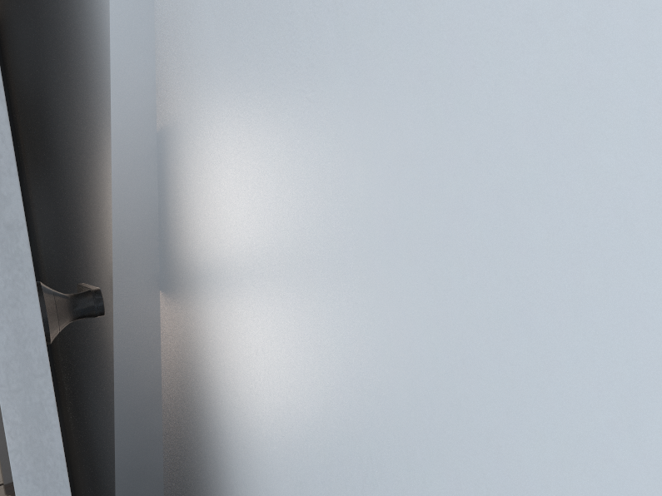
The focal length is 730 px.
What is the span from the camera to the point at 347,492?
457 mm

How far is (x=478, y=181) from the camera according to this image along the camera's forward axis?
0.28 metres

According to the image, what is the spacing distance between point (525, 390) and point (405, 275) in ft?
0.30

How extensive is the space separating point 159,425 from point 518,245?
0.89 m

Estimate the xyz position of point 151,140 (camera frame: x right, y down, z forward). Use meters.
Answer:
(-0.19, -0.11, 0.80)

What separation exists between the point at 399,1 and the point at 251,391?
393mm

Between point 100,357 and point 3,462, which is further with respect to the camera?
point 3,462

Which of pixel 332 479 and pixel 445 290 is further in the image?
pixel 332 479

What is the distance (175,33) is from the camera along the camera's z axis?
0.66 meters

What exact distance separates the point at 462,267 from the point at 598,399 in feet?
0.27

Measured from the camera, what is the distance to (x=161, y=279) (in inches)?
35.4

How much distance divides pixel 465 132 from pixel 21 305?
19.3 inches

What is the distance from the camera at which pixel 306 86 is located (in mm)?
415

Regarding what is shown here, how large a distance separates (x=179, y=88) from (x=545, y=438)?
51cm

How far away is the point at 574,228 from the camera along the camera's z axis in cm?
23

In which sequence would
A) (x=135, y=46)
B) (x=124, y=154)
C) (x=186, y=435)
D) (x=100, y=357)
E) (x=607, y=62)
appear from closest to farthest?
(x=607, y=62) → (x=135, y=46) → (x=124, y=154) → (x=186, y=435) → (x=100, y=357)

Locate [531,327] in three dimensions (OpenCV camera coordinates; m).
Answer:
(0.07, 0.03, 0.26)

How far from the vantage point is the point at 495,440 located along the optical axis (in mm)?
296

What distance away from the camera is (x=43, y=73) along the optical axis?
108 centimetres

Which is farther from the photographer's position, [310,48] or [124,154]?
[124,154]

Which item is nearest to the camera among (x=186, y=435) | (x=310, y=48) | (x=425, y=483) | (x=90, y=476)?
(x=425, y=483)

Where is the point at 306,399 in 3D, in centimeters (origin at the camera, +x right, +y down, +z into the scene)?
(-2, 10, 50)

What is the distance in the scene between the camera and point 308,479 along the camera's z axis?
0.52 m
